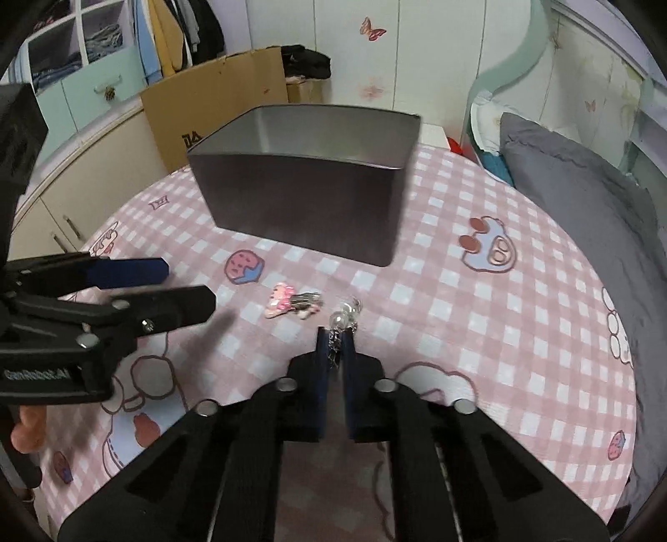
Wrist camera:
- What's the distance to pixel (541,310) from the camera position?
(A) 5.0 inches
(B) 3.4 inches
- A
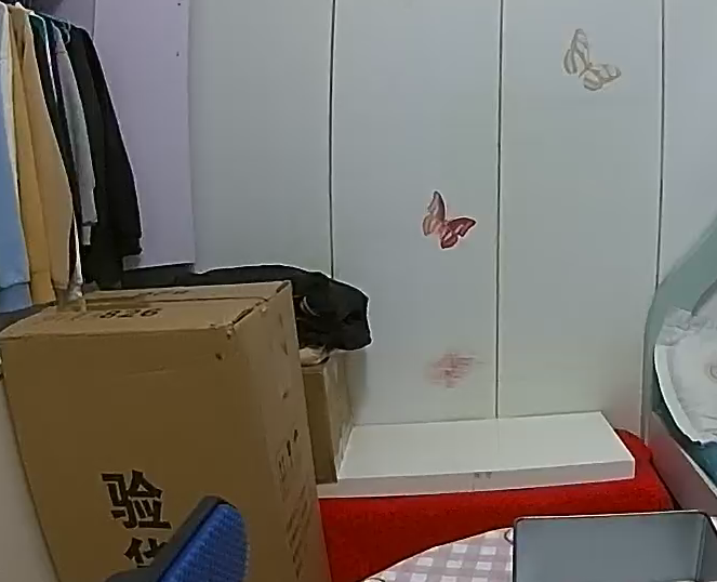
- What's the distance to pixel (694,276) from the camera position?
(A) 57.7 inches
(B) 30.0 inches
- A
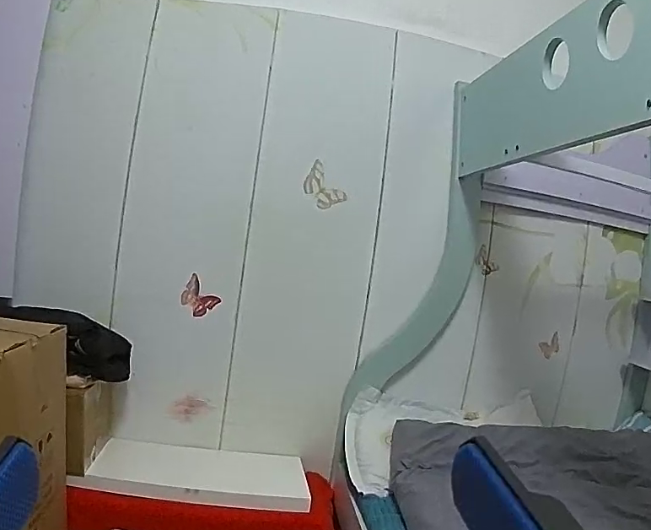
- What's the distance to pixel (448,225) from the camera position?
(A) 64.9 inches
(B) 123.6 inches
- A
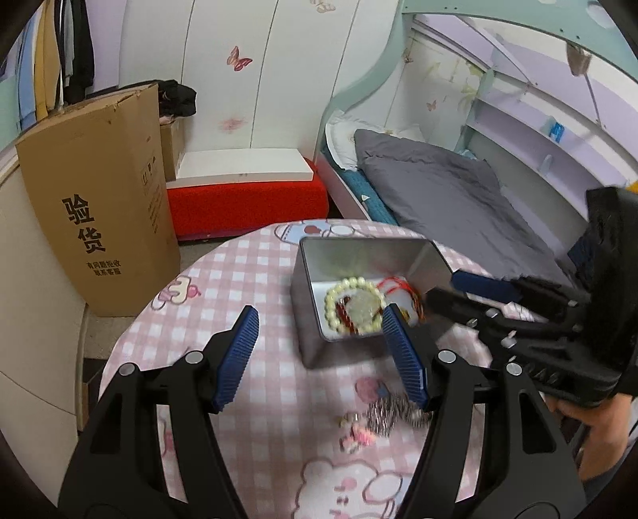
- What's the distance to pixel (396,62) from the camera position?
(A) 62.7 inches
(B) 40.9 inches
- B
